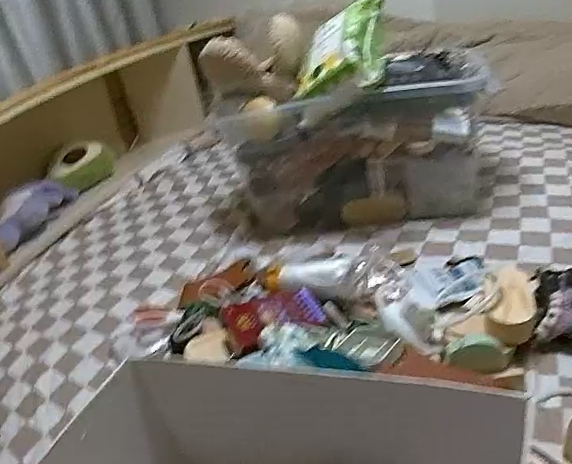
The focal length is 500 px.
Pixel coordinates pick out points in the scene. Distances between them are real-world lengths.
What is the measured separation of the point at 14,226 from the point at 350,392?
0.869 meters

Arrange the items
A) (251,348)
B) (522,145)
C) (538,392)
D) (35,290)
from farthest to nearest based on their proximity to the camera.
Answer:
(522,145), (35,290), (251,348), (538,392)

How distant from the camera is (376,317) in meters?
0.447

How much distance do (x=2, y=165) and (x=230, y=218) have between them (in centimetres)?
62.3

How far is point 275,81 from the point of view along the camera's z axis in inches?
26.01

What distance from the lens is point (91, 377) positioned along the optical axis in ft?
1.672

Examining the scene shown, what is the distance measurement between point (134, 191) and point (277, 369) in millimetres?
865

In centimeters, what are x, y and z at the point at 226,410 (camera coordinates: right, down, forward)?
(-4.0, 11.5, 30.7)

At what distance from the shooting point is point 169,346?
524 millimetres

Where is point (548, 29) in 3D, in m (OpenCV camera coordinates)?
(0.593, -0.541, 1.021)

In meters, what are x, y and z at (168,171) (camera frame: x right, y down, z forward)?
(-0.266, -0.147, 1.115)

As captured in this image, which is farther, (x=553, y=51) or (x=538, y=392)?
(x=553, y=51)

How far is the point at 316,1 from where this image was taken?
4.361ft

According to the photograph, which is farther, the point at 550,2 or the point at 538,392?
the point at 550,2

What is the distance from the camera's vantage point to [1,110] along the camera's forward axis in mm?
800

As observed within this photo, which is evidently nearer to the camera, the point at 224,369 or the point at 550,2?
the point at 224,369

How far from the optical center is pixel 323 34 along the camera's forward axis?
0.647 metres

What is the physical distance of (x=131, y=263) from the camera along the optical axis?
2.484 ft

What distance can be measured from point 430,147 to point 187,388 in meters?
0.460

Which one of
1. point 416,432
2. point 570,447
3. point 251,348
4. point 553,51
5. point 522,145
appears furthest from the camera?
point 553,51

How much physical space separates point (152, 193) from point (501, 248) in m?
0.714

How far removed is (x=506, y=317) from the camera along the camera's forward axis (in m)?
0.376

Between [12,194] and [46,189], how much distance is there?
7.9 cm
